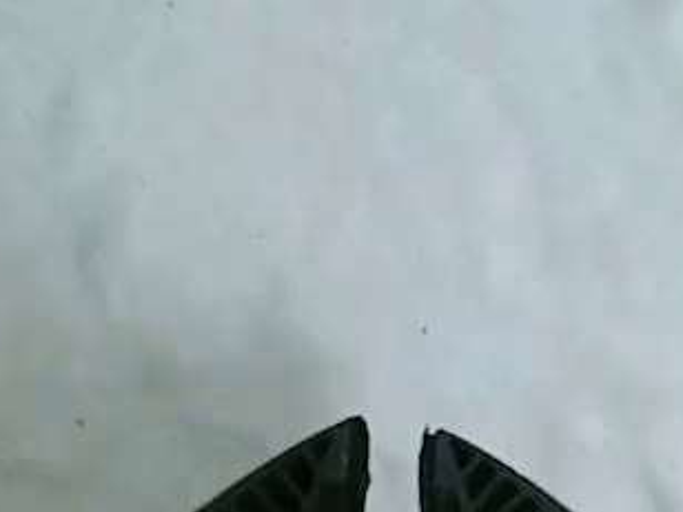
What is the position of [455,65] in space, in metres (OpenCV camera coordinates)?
(0.018, -0.030, 0.160)

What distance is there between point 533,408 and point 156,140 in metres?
0.072

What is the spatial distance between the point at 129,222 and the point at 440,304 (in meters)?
0.050

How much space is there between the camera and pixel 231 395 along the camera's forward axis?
0.519ft

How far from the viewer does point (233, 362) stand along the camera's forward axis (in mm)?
159

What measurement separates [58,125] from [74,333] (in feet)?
0.106

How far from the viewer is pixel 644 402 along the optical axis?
0.153 m

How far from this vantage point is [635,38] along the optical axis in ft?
0.520

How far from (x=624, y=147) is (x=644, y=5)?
0.023 m

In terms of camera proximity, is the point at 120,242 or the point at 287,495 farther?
the point at 120,242

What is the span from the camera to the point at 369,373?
0.514 ft

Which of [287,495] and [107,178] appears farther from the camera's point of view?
[107,178]

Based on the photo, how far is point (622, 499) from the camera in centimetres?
15.2

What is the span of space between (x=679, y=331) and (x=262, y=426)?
68 mm

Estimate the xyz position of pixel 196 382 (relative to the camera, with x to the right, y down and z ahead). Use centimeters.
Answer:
(-2.3, 2.0, 15.9)

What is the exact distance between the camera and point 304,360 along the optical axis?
15.8 cm

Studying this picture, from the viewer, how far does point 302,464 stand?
12.9 centimetres

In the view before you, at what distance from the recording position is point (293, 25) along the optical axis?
16.2 centimetres

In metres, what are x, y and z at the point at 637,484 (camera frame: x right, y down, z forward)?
(0.047, 0.036, 0.152)

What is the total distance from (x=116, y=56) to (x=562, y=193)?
7.3 cm
